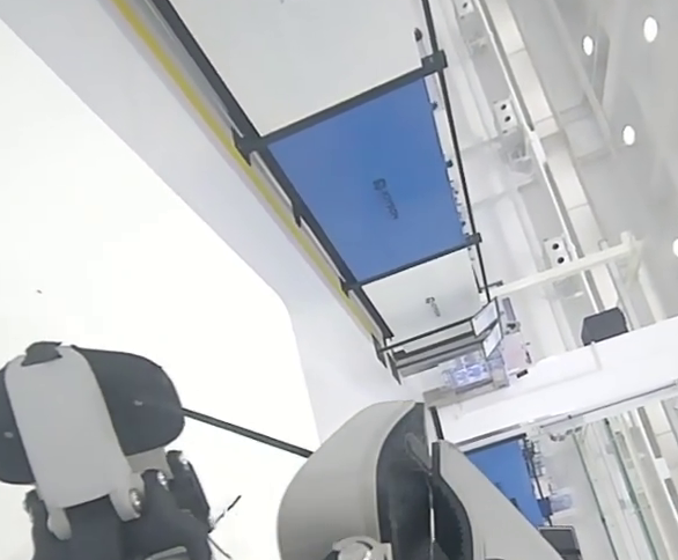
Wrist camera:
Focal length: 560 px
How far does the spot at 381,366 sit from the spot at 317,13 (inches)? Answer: 84.1
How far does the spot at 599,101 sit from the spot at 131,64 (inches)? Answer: 178.6
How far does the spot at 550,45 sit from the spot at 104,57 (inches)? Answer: 197.1
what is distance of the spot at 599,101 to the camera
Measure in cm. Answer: 525.0
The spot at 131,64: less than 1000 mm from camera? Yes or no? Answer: no
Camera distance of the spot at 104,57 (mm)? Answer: 1946
